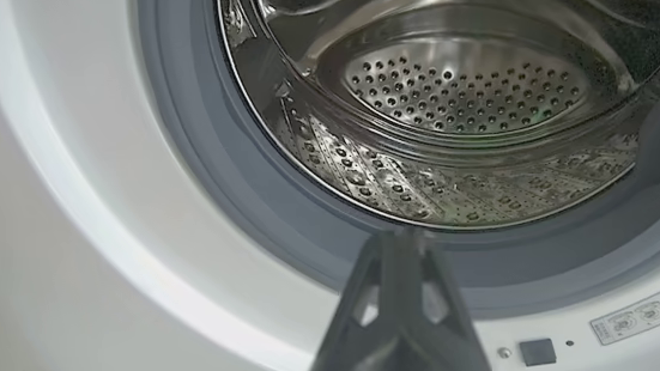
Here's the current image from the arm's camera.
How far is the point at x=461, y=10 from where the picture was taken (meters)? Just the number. 0.668
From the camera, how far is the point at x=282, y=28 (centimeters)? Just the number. 73.6
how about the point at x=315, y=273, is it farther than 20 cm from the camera Yes
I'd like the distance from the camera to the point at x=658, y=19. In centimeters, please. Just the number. 60.7
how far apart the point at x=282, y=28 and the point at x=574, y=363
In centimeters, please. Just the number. 52.2
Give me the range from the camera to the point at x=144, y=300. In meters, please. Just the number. 0.420
